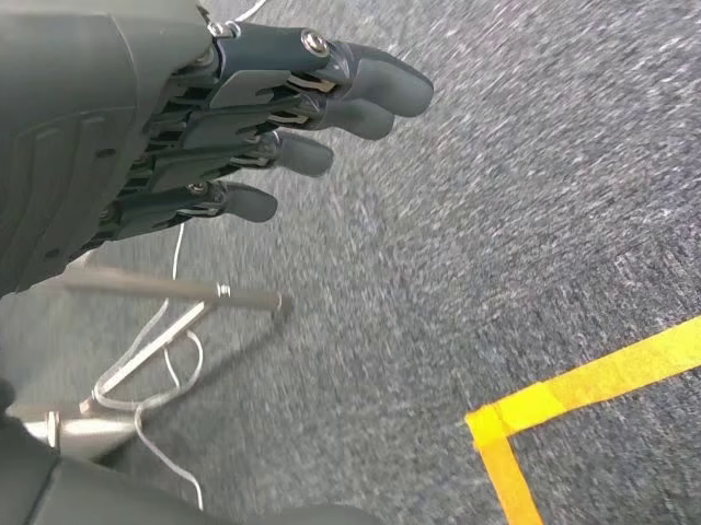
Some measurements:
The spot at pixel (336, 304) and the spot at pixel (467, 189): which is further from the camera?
spot at pixel (336, 304)
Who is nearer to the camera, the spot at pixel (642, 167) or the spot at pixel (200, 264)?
spot at pixel (642, 167)
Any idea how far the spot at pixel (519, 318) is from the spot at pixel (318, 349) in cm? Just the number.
26.2
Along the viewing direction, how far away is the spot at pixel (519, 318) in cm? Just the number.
47.8
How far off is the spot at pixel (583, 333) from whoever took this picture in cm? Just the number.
44.2
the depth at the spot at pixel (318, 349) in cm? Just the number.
62.3
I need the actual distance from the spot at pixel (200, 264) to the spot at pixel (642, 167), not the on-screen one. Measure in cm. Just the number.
65.3
